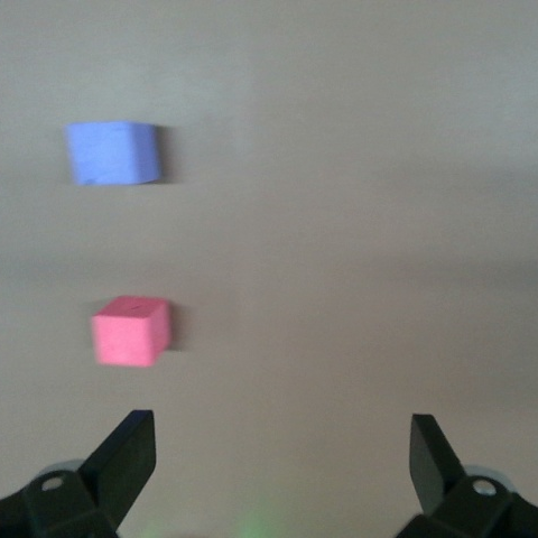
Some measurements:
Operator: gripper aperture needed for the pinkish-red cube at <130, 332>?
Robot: Roughly 9.2 cm.
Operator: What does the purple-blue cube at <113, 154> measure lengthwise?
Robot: Roughly 8.7 cm.
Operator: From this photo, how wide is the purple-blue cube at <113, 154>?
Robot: Roughly 6.0 cm.
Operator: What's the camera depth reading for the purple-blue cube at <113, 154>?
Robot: Roughly 41.7 cm.
